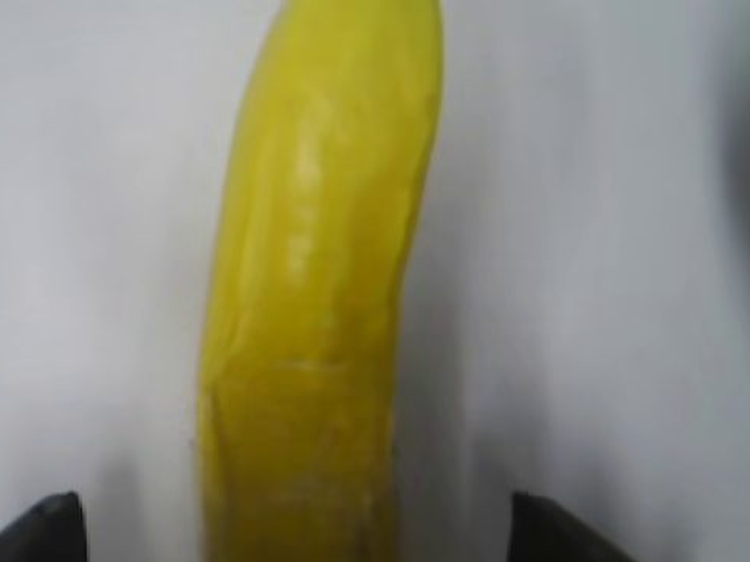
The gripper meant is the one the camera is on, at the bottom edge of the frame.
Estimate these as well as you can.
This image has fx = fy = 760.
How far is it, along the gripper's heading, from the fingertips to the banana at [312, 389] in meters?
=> 0.007 m
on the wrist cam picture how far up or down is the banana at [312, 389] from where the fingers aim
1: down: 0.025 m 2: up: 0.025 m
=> 2
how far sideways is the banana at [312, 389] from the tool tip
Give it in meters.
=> right: 0.002 m
